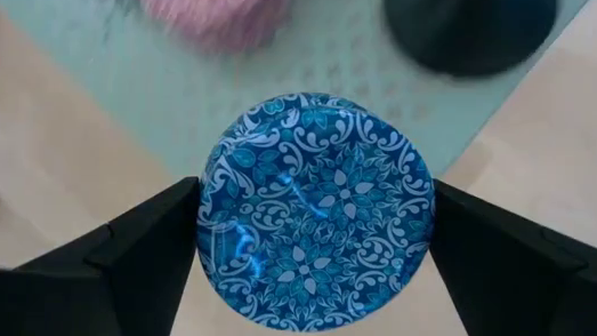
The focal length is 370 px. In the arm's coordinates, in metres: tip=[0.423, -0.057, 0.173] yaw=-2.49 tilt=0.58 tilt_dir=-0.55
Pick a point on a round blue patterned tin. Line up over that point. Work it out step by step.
Round blue patterned tin: at (315, 209)
Where the gripper would land: (315, 194)
Gap right in the picture: about 0.003 m
Gap up in the picture: about -0.003 m
Picture right, in the arm's axes = (cos(yaw), sin(yaw)) = (cos(-2.49), sin(-2.49)) = (-0.795, -0.606)
Picture up, in the arm's axes = (-sin(yaw), cos(yaw)) = (0.606, -0.795)
Move = gap right * picture right + gap up * picture up = 0.003 * (-0.795, -0.606) + (-0.003) * (0.606, -0.795) = (-0.004, 0.001) m
Target = tip + move = (0.423, -0.057) + (-0.004, 0.001) = (0.419, -0.056) m
Distance to move = sqrt((-0.004)^2 + 0.001^2) = 0.004 m
Already lined up (within 0.02 m)? 0.004 < 0.02, so yes
